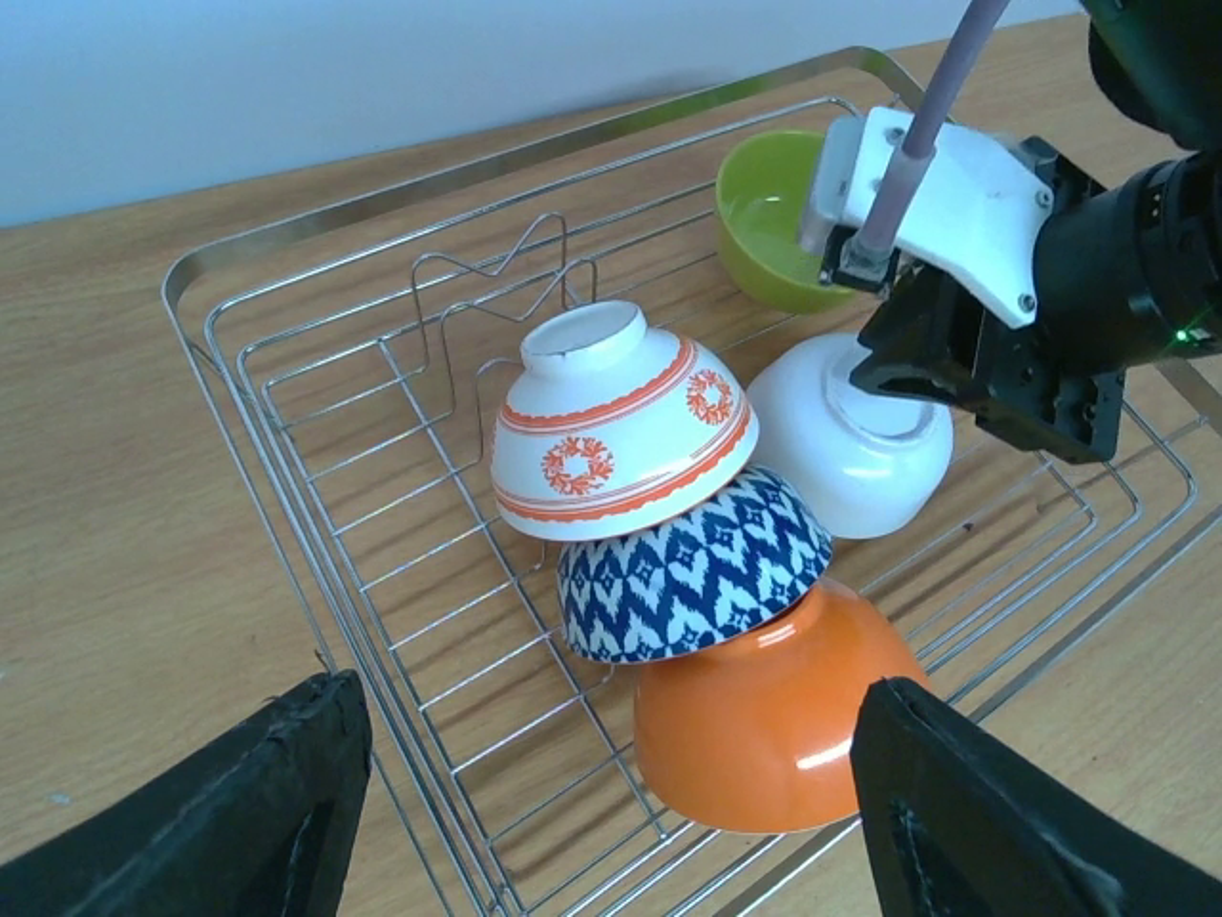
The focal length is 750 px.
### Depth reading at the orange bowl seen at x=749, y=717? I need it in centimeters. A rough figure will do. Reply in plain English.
Roughly 25 centimeters.

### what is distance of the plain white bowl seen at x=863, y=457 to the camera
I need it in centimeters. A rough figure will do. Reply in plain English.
The depth is 35 centimeters.

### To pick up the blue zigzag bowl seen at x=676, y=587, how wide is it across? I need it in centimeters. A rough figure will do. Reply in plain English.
4 centimeters wide.

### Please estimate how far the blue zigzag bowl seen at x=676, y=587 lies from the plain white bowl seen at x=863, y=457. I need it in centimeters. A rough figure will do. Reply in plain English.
They're about 14 centimeters apart.

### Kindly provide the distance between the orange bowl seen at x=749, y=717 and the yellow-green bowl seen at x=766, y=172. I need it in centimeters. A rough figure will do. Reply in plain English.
I get 33 centimeters.

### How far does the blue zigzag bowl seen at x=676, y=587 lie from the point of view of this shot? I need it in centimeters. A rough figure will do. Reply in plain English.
The depth is 26 centimeters.

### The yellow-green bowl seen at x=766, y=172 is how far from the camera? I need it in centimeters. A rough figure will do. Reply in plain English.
Roughly 44 centimeters from the viewpoint.

